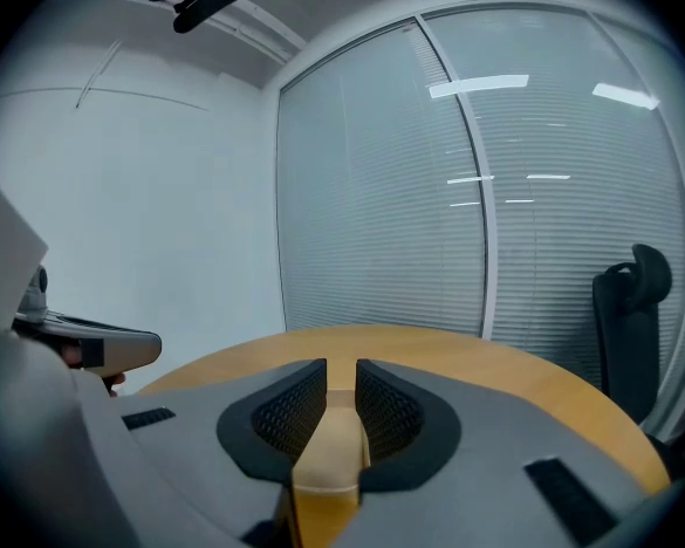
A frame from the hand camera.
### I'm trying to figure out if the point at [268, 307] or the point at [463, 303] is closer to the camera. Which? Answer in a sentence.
Between the point at [268, 307] and the point at [463, 303], the one more in the foreground is the point at [463, 303].

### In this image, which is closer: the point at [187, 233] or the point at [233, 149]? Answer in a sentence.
Of the two, the point at [187, 233] and the point at [233, 149], the one nearest the camera is the point at [187, 233].

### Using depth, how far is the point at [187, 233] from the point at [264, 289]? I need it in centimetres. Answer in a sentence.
The Euclidean distance from the point at [187, 233] to the point at [264, 289] measures 48.5 cm.

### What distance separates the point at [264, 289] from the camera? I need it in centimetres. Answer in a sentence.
The estimated depth of the point at [264, 289] from the camera is 92.9 cm.

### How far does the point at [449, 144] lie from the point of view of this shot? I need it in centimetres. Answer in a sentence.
Measured from the camera, the point at [449, 144] is 45.3 cm away.

